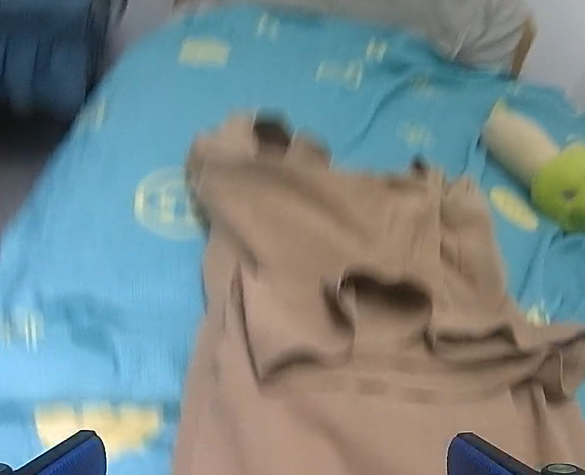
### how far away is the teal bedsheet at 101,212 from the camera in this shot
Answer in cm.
roughly 40.3 centimetres

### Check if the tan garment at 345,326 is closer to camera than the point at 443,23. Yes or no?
yes

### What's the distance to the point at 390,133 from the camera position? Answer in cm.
roughly 65.7 centimetres

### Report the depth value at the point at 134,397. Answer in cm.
roughly 26.8 centimetres

